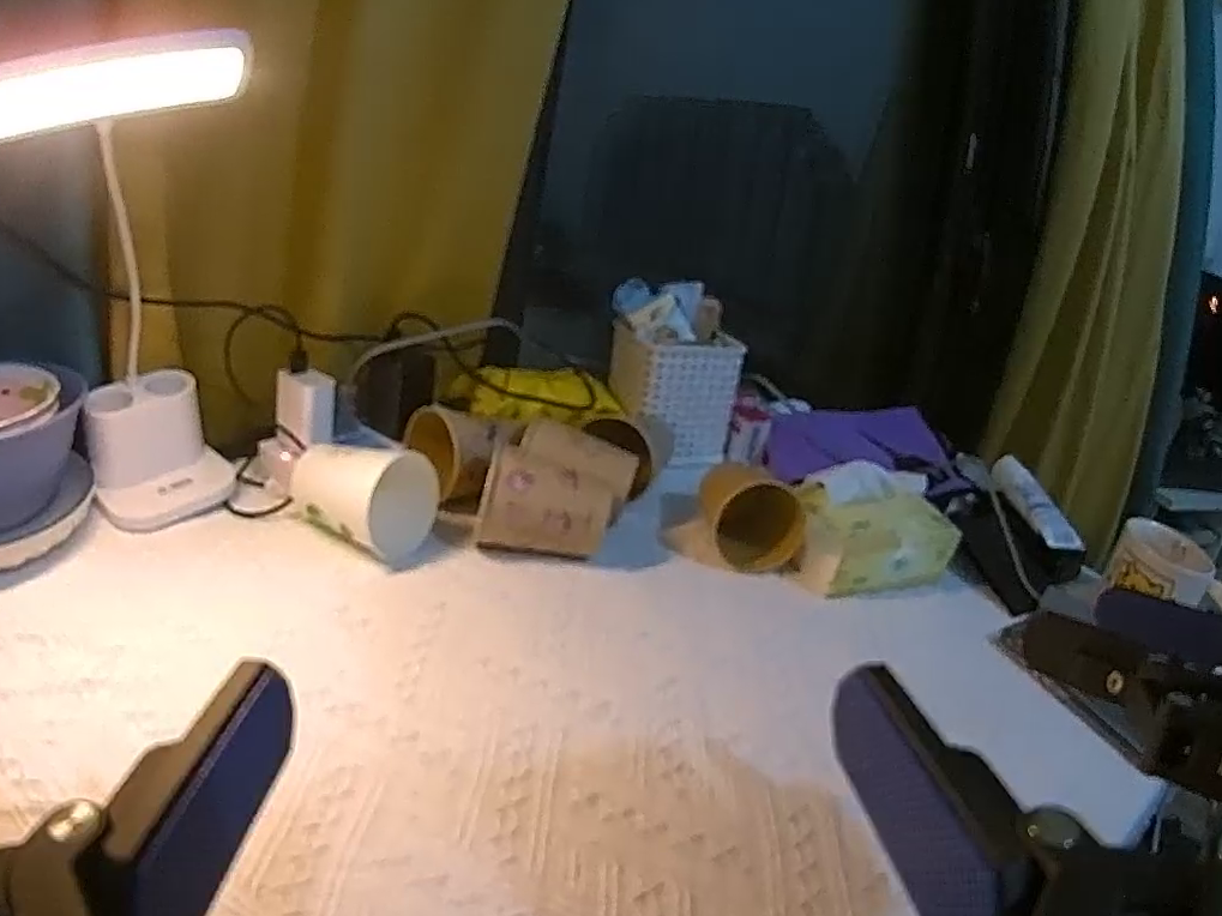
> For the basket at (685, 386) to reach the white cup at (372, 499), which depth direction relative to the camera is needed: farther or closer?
closer
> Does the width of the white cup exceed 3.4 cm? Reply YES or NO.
YES
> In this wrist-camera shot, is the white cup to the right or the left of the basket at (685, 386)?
left
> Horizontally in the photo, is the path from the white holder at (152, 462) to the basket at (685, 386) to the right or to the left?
right
